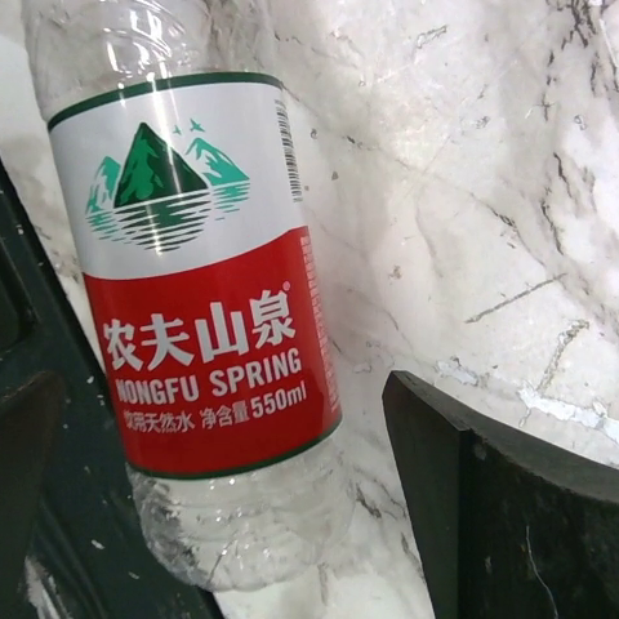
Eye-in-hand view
Input: If the robot collected items in top-down order as shown in the photo, which of the red label near x=210, y=329 or the red-and-white label near x=173, y=148 would be collected later?
Output: the red label
Input: Would a small pan to the right move the red label near x=210, y=329 closer to the edge of the picture?
Output: yes
Input: In image coordinates where y increases downward, which object has the smaller y value: the red-and-white label near x=173, y=148 or the red label near x=210, y=329?
Output: the red-and-white label
